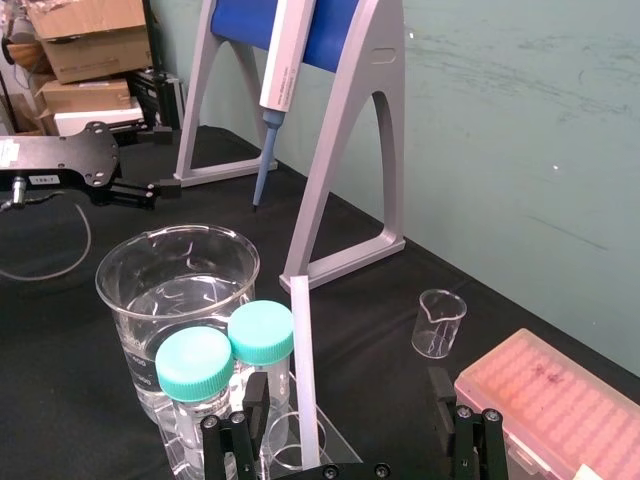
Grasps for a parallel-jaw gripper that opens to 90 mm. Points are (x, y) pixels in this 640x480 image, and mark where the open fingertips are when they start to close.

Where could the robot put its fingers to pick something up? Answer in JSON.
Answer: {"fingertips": [[401, 317], [468, 341]]}

